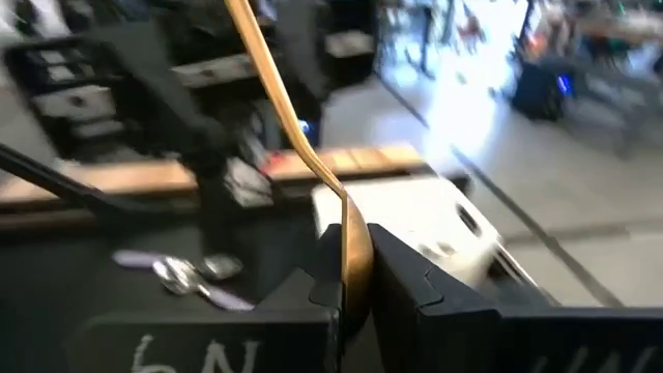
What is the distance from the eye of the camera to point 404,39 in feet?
14.249

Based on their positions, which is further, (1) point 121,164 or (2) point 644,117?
(2) point 644,117

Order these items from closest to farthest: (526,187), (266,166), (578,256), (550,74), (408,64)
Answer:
(266,166) → (578,256) → (526,187) → (550,74) → (408,64)

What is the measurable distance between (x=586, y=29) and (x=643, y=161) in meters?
1.184

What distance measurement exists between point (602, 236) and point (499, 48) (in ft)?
10.081

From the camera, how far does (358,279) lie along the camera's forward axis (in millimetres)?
79

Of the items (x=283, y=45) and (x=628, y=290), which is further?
(x=628, y=290)

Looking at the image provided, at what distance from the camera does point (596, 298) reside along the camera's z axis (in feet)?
4.674

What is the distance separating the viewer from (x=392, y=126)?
299.6 cm

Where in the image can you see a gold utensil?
(280, 93)

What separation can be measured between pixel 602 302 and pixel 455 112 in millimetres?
2263

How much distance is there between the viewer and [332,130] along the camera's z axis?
2.891 metres

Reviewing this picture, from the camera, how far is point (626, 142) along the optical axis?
2.596 m

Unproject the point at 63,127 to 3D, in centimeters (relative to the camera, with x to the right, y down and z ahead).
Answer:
(-12.8, -2.7, 16.0)

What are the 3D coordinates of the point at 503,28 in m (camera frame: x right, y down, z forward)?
(2.077, -1.851, 3.960)

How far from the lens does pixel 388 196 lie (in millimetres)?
472

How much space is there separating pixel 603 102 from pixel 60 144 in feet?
12.743

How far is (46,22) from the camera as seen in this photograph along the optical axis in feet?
4.728
